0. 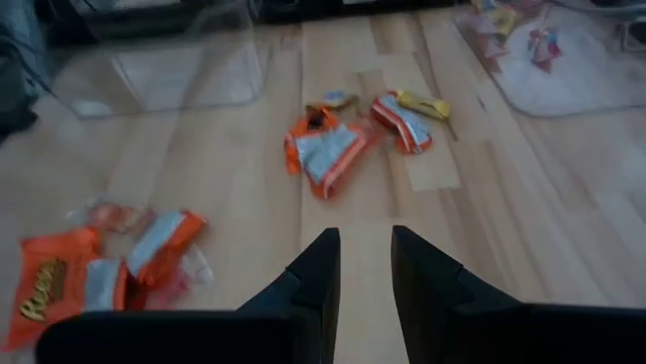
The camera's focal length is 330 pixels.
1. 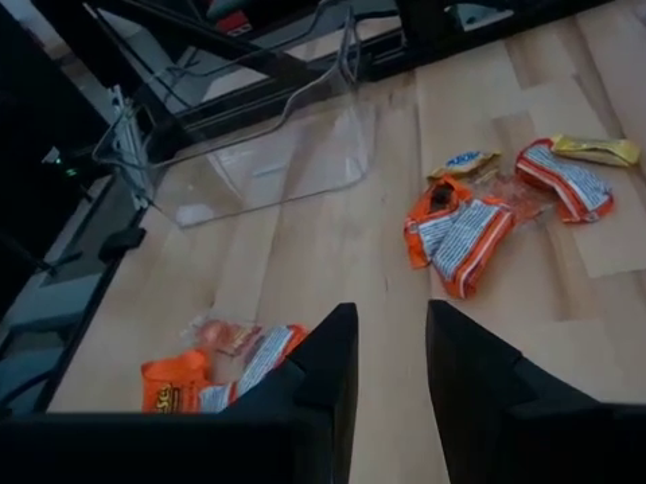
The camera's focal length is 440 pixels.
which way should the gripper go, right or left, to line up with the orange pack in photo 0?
left
